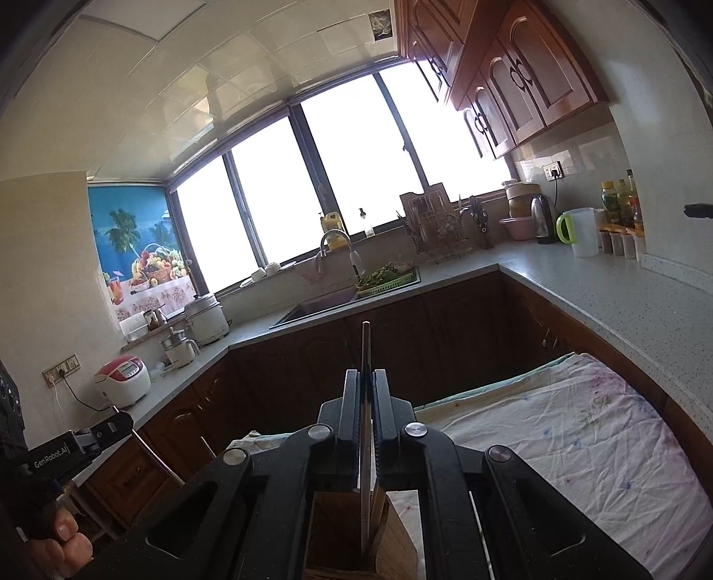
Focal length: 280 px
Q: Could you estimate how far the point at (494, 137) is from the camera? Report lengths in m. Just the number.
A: 1.086
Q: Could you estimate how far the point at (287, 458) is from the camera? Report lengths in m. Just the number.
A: 0.065
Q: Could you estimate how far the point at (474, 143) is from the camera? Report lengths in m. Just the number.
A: 1.350
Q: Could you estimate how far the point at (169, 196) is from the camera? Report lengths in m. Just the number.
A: 1.881
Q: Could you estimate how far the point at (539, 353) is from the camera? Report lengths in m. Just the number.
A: 0.785
